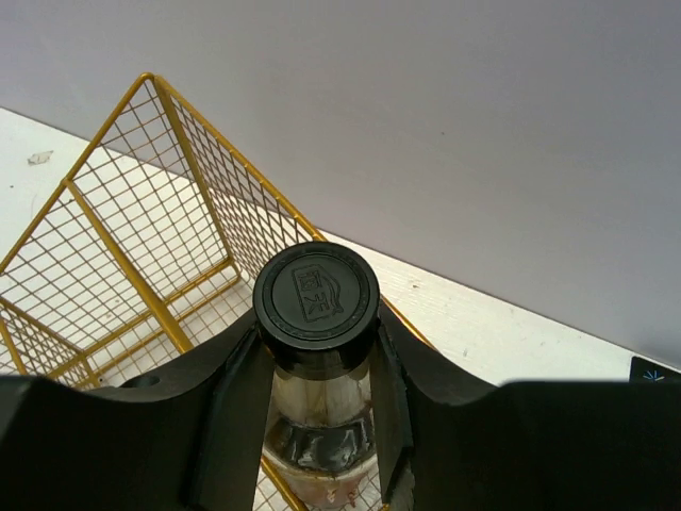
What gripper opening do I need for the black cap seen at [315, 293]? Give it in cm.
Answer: Approximately 3 centimetres.
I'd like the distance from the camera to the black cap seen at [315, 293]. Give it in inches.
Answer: Approximately 4 inches.
